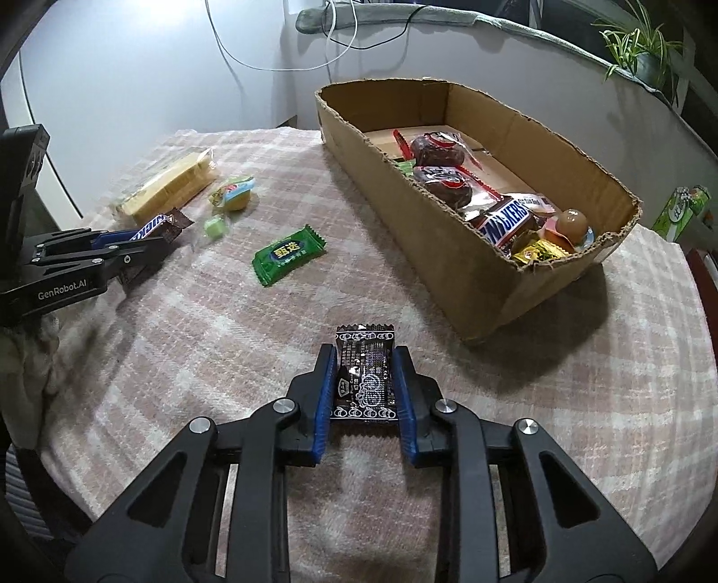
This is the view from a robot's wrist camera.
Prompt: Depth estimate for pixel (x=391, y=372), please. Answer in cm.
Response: About 10.9 centimetres.

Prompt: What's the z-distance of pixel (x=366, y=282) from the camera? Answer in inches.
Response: About 6.2 inches.

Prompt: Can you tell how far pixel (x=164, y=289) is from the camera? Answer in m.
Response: About 0.157 metres.

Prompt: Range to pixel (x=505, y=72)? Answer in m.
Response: About 0.401 metres.

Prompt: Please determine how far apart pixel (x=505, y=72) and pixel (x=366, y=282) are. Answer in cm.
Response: About 59.7 centimetres.

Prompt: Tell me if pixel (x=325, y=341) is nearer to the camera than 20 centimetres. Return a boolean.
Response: True

